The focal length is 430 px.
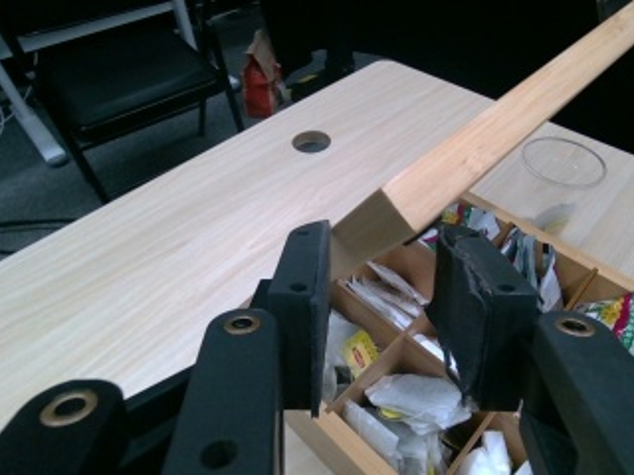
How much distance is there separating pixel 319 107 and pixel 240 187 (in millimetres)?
190

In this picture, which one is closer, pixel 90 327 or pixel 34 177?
pixel 90 327

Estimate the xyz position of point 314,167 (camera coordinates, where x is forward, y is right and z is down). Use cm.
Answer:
(52.1, -0.2, -8.5)

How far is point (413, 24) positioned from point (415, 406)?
127.2 cm

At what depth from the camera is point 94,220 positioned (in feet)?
1.58

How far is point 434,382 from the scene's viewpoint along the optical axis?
10.31 inches

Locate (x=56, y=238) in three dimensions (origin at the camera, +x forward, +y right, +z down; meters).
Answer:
(0.467, -0.270, 0.001)

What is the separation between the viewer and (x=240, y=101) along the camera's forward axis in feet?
5.80

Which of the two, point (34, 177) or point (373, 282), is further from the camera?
point (34, 177)

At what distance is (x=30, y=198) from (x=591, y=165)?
65.75 inches

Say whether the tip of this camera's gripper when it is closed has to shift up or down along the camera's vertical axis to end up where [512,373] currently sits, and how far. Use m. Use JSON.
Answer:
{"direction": "down", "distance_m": 0.017}

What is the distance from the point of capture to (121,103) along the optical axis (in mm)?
1073

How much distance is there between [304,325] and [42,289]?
0.43 meters

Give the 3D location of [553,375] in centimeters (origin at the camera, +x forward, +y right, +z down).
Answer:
(6.0, 3.4, 2.0)

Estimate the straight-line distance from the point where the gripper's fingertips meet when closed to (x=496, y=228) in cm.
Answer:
26.5

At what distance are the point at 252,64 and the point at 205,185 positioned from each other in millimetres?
1215

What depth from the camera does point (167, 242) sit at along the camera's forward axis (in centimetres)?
45.2

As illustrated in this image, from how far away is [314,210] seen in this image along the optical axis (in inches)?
18.50

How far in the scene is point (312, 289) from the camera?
7.6 cm

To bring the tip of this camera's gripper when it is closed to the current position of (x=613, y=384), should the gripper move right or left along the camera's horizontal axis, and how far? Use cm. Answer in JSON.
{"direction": "right", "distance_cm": 2.0}

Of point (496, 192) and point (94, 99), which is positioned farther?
point (94, 99)

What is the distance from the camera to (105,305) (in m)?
0.40

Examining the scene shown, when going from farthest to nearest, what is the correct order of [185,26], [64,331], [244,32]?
[244,32] → [185,26] → [64,331]

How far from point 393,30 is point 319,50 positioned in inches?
19.53

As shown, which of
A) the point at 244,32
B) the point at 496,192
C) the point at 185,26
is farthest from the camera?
the point at 244,32

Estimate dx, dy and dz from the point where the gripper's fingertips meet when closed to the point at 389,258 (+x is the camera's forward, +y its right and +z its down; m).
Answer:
(0.238, 0.042, 0.010)

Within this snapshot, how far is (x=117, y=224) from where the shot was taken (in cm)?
47.4
